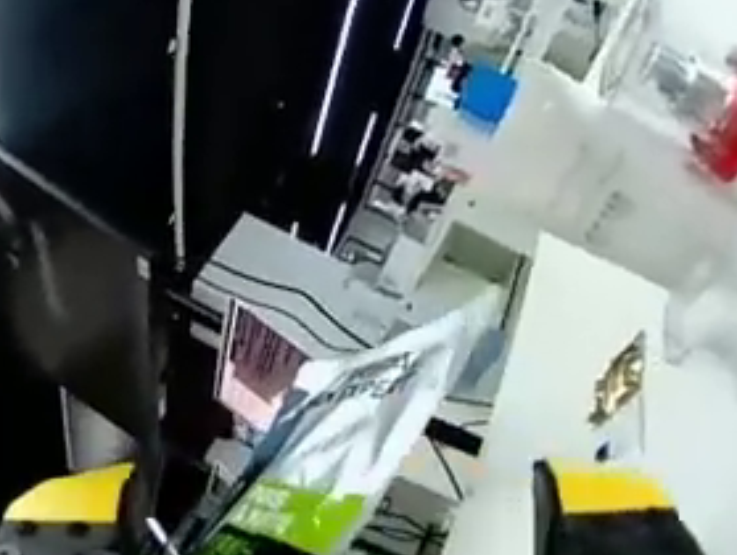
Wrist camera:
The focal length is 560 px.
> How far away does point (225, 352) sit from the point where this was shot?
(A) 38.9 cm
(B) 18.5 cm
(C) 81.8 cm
(C)
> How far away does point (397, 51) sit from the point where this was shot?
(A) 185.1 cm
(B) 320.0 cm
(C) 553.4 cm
(C)
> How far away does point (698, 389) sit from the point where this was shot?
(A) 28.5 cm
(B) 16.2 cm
(A)
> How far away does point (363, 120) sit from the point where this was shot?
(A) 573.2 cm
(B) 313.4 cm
(A)
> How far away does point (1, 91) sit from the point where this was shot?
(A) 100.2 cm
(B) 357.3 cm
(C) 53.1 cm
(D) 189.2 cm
(D)
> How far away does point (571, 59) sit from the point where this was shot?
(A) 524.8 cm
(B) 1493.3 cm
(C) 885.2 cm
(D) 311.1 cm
(D)
